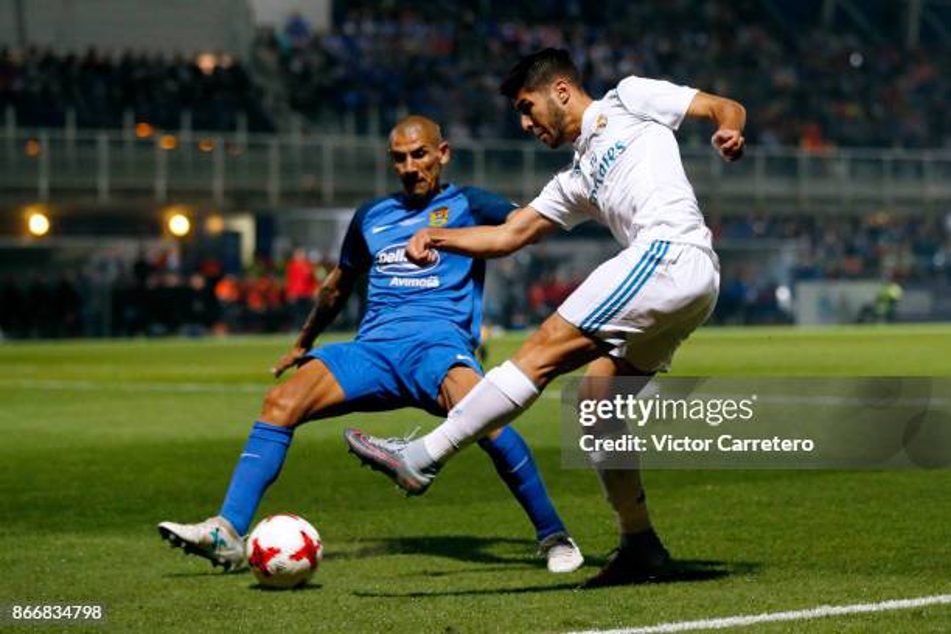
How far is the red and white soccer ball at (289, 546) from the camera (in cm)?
667.2
